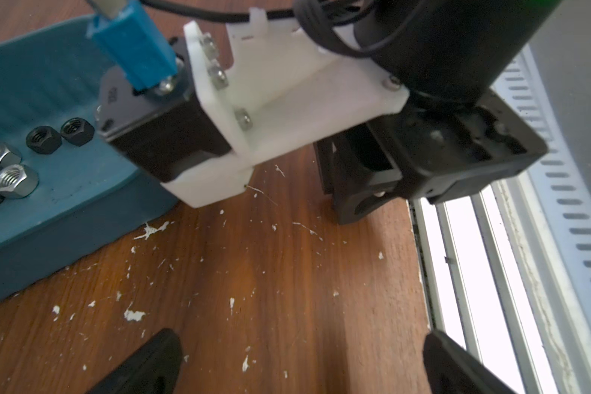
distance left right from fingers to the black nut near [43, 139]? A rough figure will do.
9 in left

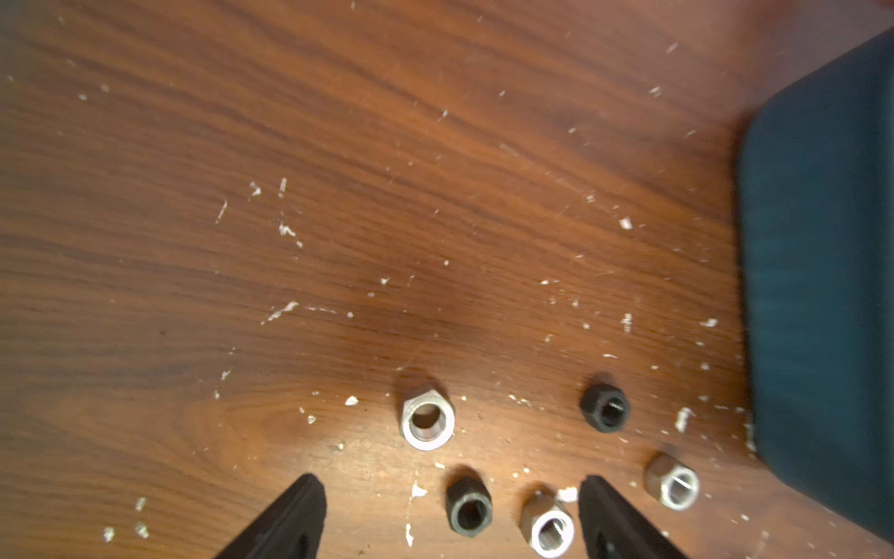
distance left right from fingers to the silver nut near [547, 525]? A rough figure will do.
2 in right

